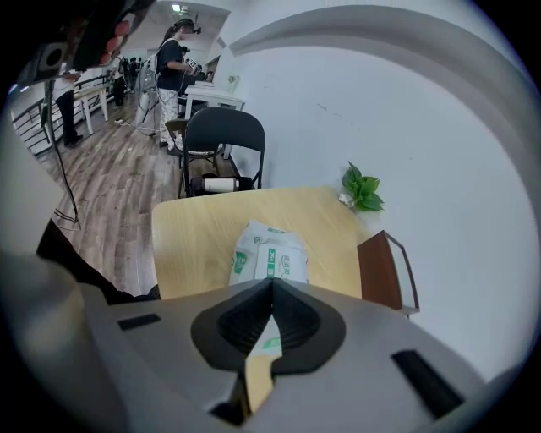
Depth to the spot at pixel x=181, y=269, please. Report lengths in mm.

162 mm from the camera.

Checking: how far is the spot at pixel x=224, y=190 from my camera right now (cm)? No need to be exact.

It's 67 cm away.

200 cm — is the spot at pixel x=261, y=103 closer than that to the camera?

Yes

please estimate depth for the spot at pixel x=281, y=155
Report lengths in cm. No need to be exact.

Close to 81 cm.

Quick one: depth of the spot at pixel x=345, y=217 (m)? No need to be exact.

Estimated at 0.43 m.

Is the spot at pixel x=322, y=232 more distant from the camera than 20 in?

No

